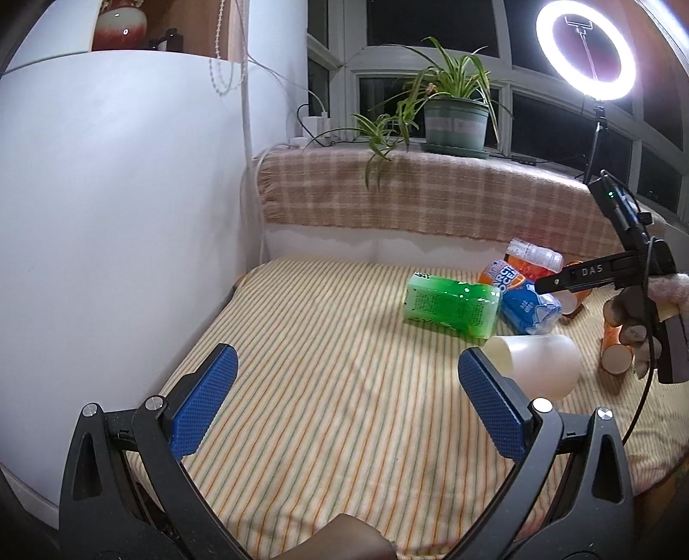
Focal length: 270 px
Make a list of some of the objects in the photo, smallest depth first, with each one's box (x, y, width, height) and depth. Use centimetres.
1. white plastic cup: [482, 334, 100, 67]; 17.2 cm
2. blue plastic package: [479, 260, 83, 75]; 27.0 cm
3. green plastic package: [404, 273, 97, 66]; 27.8 cm
4. clear jar with red contents: [506, 238, 57, 44]; 33.3 cm
5. green potted plant: [323, 37, 176, 150]; 39.2 cm
6. white power adapter: [291, 112, 40, 35]; 57.9 cm

